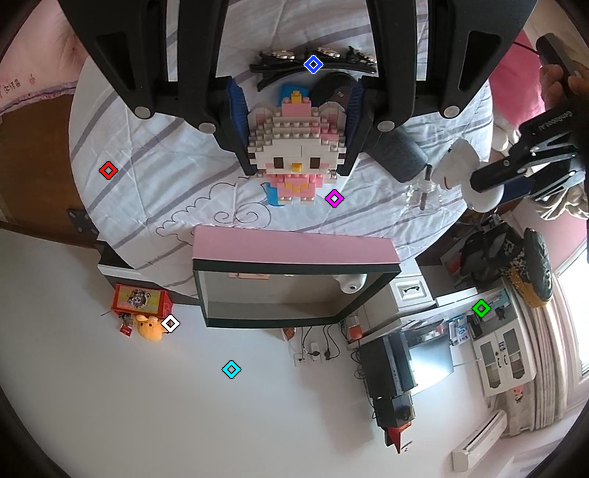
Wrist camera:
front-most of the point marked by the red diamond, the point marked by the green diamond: point marked by the red diamond
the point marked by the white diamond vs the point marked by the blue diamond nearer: point marked by the blue diamond
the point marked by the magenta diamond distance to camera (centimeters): 19.5
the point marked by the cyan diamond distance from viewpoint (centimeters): 102.4
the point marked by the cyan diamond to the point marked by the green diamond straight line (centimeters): 205.8
